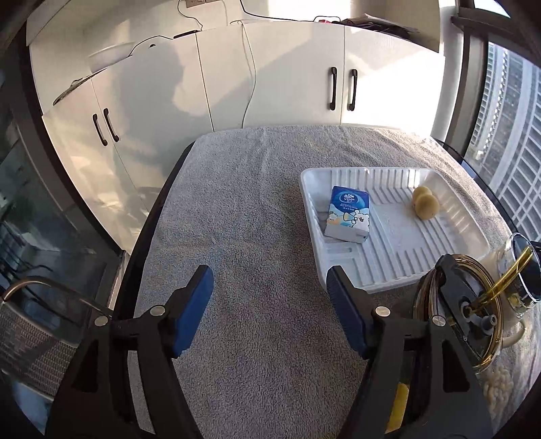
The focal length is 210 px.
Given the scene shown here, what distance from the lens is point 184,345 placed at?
0.219 feet

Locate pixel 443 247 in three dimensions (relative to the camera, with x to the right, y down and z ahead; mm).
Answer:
(244, 44, 214)

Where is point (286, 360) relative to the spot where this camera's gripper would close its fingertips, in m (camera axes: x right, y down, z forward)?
(0.017, 0.096, 0.026)

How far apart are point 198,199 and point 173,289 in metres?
0.151

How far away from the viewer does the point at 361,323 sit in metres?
0.067

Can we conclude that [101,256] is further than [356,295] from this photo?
Yes

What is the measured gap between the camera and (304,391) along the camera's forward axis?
0.433ft

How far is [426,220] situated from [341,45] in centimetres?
47.4

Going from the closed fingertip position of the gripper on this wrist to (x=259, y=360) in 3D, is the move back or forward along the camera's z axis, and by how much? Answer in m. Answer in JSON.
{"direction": "forward", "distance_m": 0.027}

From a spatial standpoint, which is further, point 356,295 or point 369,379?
point 356,295

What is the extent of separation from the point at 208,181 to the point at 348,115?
1.503 feet

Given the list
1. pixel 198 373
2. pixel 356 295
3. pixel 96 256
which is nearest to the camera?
pixel 356 295

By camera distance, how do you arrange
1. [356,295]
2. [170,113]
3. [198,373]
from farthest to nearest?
[170,113] → [198,373] → [356,295]

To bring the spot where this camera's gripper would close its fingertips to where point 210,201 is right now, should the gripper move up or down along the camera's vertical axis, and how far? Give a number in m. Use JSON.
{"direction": "up", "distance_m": 0.057}

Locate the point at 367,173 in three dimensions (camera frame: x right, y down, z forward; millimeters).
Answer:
(154, -66, 296)

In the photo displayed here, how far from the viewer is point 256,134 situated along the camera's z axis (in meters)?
0.460

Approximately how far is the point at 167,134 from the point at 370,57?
641 millimetres

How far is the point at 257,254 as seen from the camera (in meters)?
0.238

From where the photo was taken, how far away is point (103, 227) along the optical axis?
875 mm

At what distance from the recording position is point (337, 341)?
163 millimetres

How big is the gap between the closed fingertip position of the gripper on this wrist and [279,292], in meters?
0.086

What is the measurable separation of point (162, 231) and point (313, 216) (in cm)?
20.7

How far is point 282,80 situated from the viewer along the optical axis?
467 mm

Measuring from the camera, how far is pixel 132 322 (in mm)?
66

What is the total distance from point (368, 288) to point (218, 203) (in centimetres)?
23.2

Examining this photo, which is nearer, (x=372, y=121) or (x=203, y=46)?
(x=203, y=46)

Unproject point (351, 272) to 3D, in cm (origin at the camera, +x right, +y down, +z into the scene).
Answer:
(9.1, 6.2, 21.1)
